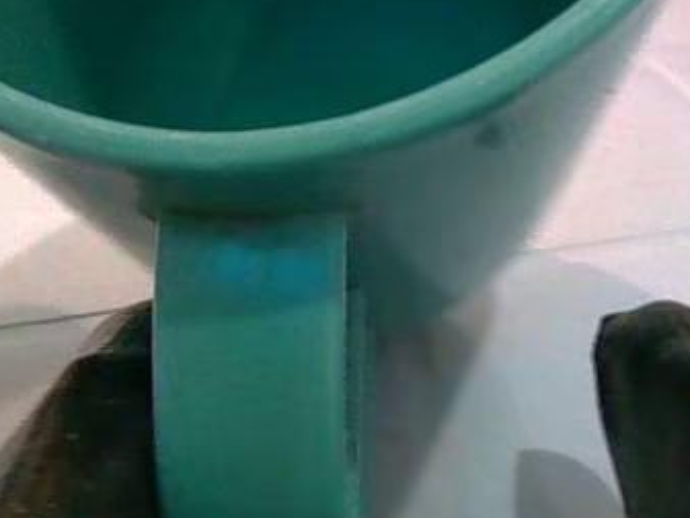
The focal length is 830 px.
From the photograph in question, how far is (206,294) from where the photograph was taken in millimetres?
66

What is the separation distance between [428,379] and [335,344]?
0.066 m

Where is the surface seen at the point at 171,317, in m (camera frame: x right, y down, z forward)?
(-0.014, 0.005, 0.066)

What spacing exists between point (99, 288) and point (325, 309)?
90mm

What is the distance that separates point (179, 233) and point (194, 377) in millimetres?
12

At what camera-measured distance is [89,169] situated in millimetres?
63

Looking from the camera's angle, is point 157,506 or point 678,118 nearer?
point 157,506

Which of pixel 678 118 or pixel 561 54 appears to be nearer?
pixel 561 54

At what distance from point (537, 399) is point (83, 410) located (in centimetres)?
7.4

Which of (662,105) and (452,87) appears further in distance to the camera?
(662,105)

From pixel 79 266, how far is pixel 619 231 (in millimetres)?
106

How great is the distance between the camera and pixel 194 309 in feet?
0.215

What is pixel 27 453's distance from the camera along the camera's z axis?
0.067 meters

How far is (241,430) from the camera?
0.065m

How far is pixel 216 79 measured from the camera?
0.144m

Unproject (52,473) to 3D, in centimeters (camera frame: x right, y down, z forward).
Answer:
(-2.3, 1.7, 6.4)

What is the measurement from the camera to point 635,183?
187mm

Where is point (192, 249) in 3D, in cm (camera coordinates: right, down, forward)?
(-1.2, -0.1, 6.7)

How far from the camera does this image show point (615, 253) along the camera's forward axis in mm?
161

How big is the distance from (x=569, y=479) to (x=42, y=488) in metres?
0.073

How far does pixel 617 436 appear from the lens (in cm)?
10.0
